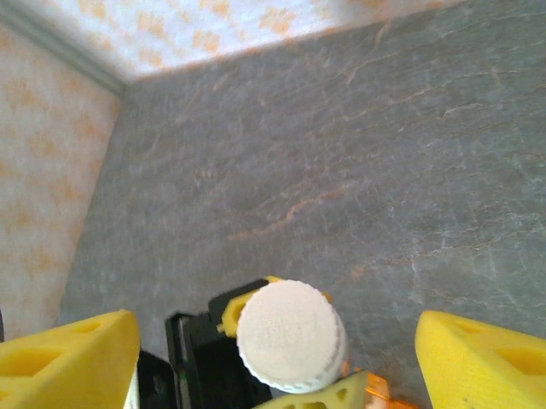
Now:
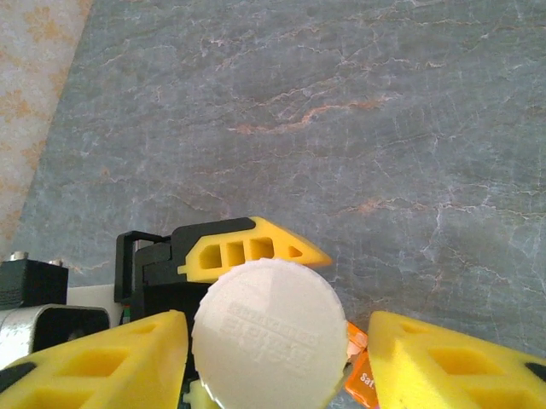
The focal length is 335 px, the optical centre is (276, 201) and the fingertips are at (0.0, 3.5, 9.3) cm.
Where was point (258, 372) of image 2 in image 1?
[286, 351]
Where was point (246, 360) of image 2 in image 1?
[276, 348]
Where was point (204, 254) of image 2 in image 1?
[235, 312]
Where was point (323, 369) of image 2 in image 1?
[326, 329]
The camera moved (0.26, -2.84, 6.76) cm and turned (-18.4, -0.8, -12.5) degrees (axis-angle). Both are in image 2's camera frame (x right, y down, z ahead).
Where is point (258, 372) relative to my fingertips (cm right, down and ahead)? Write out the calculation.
Same point in image 1: (286, 351)
Lens distortion: small
With the camera's turn undone = (286, 351) rotated by (18.4, 0.8, 12.5) degrees = (271, 235)
Parallax in y = 235 - 372 = -137 px
Pixels from centre = 235 - 201 = 34 px
Depth = (focal length × move down - pixels from centre × move ahead) / parallax = (335 × (-2.84) - 34 × 6.76) / (-137) = (-951.4 - 229.84) / (-137) = -1181.24 / (-137) = 8.6 cm
Right of the camera = (x - centre x) × depth / focal length = (258 - 276) × 8.6 / 335 = -0.5 cm
Down from the camera = (y - centre y) × depth / focal length = (372 - 201) × 8.6 / 335 = 4.4 cm
Offset = (right, down, depth) - fingertips = (-0.5, 4.4, 8.6) - (0.0, 3.5, 9.3) = (-0.5, 0.9, -0.7) cm
Between the fingers? yes
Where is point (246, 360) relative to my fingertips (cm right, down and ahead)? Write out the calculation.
Same point in image 1: (276, 348)
Lens distortion: small
With the camera's turn undone = (276, 348) rotated by (18.4, 0.8, 12.5) degrees = (262, 230)
Parallax in y = 230 - 360 = -130 px
Pixels from centre = 230 - 201 = 29 px
Depth = (focal length × move down - pixels from centre × move ahead) / parallax = (335 × (-2.84) - 29 × 6.76) / (-130) = (-951.4 - 196.04) / (-130) = -1147.44 / (-130) = 8.8 cm
Right of the camera = (x - centre x) × depth / focal length = (246 - 276) × 8.8 / 335 = -0.8 cm
Down from the camera = (y - centre y) × depth / focal length = (360 - 201) × 8.8 / 335 = 4.2 cm
Offset = (right, down, depth) - fingertips = (-0.8, 4.2, 8.8) - (0.0, 3.5, 9.3) = (-0.8, 0.7, -0.5) cm
Between the fingers? yes
